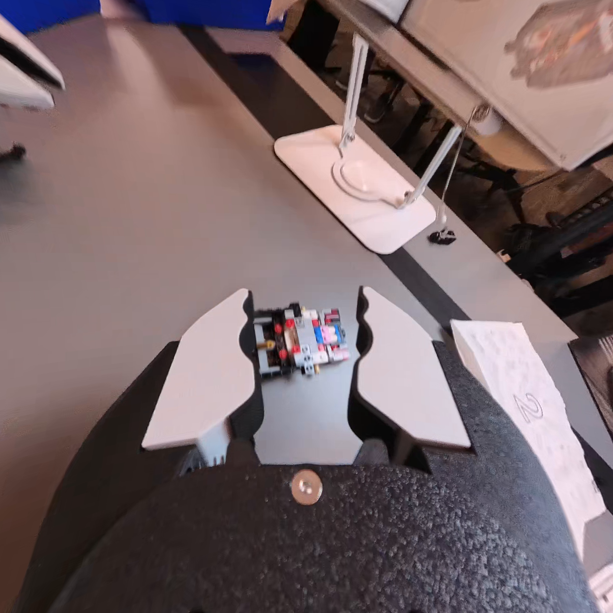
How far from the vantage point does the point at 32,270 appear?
0.671 feet

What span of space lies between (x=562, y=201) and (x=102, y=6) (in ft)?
10.589

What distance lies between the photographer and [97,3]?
14.70 inches

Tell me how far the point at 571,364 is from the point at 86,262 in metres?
0.559

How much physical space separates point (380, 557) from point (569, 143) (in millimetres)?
258

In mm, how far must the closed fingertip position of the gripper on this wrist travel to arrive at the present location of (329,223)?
205

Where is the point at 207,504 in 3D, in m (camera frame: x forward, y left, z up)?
(0.047, 0.018, -0.036)

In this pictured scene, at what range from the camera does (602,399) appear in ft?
1.012

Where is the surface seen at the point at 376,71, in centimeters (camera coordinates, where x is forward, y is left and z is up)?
(209.6, -57.1, 191.1)

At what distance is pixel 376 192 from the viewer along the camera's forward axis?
14.41 inches

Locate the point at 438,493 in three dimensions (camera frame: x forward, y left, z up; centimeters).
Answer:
(4.9, -2.5, -3.5)

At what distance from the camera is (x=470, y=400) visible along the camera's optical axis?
0.071 meters

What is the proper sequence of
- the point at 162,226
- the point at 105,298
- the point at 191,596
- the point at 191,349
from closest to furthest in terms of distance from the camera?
the point at 191,596 → the point at 191,349 → the point at 105,298 → the point at 162,226

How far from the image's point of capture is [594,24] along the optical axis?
0.489 ft

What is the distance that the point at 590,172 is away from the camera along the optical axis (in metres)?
2.776

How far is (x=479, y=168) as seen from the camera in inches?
76.30

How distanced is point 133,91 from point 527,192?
2.834 meters

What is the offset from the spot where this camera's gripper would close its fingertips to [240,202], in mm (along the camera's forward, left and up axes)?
(154, 76, 113)

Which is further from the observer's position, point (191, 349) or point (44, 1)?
point (44, 1)

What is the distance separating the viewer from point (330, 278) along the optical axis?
0.938ft

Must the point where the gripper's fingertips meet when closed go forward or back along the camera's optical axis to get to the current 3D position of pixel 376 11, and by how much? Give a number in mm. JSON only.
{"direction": "forward", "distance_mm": 68}

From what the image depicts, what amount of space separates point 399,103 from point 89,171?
9.037 ft

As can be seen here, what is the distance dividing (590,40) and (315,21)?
2.516 m

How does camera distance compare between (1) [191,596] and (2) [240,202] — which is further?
(2) [240,202]

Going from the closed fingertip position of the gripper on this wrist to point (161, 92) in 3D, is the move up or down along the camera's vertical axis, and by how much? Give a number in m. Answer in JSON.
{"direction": "up", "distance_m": 0.277}

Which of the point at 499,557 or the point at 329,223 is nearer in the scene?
the point at 499,557

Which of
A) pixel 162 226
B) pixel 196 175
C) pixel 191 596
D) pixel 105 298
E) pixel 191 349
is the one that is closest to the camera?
pixel 191 596
